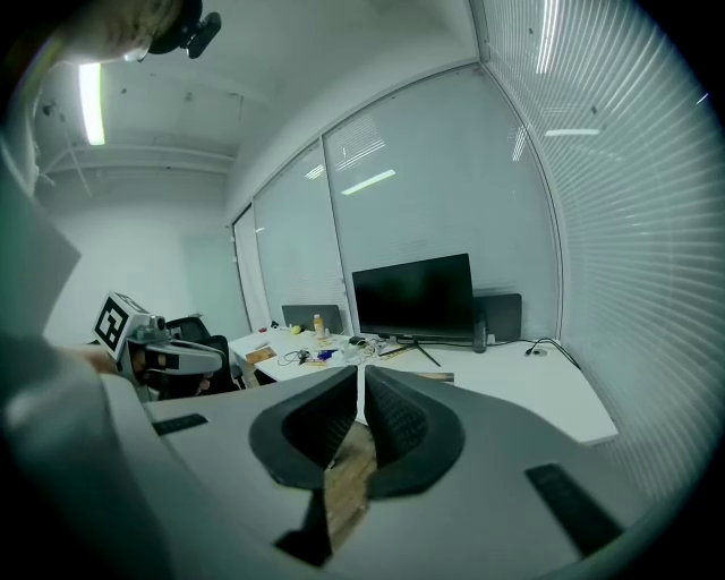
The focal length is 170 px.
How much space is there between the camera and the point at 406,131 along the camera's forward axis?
0.821 meters

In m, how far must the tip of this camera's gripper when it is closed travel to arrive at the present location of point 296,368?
0.927

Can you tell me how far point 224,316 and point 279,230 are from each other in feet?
5.937

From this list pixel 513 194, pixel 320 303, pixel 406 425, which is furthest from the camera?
pixel 320 303

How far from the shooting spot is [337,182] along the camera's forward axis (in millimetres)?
1149

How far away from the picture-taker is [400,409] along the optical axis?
6.9 cm

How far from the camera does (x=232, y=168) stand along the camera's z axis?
226.3cm

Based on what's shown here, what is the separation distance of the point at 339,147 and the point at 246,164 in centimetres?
194.2

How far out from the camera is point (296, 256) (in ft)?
4.897

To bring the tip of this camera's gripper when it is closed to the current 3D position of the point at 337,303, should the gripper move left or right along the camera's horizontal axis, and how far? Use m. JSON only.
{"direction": "left", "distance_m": 0.193}

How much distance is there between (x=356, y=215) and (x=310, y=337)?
99.0cm

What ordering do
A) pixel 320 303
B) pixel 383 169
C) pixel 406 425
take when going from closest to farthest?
pixel 406 425, pixel 383 169, pixel 320 303

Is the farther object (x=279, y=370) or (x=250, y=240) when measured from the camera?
(x=250, y=240)

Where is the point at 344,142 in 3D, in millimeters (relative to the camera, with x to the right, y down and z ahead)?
(-139, -1081, 1059)

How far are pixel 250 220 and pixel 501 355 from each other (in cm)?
286.4

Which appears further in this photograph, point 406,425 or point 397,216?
point 397,216

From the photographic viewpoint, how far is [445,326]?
704 mm

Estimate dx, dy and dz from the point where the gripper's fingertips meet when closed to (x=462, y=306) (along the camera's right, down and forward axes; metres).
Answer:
(0.418, 0.030, 0.545)

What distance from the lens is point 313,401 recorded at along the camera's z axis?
6.4cm

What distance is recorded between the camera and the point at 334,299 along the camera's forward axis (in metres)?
1.287

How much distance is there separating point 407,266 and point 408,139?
79.0 centimetres

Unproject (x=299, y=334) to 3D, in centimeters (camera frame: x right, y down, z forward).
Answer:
(-56.5, 42.7, 143.7)

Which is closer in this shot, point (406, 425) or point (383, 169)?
point (406, 425)

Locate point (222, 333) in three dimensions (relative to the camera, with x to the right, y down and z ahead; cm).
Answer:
(-219.6, 73.5, 218.6)

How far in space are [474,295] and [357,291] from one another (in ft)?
2.068

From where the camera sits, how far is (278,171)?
150.1 cm

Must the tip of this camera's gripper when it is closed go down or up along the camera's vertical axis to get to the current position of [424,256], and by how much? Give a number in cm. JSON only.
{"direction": "up", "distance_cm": 21.7}
